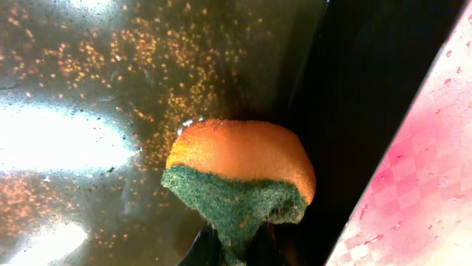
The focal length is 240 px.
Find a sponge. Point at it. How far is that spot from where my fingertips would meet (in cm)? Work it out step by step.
Where the fingertips would meet: at (233, 218), depth ≈ 9.5 cm
Sponge: at (240, 173), depth ≈ 7.0 cm
Forward = object depth - fingertip depth = 7.0 - 9.5 = -2.5 cm
Right of the fingertips ≈ 0.2 cm
Down from the fingertips ≈ -2.2 cm
Total distance = √(forward² + right² + down²) = √((-2.5)² + 0.2² + (-2.2)²) = 3.3 cm
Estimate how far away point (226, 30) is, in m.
0.077
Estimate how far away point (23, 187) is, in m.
0.088
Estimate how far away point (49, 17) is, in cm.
6.7
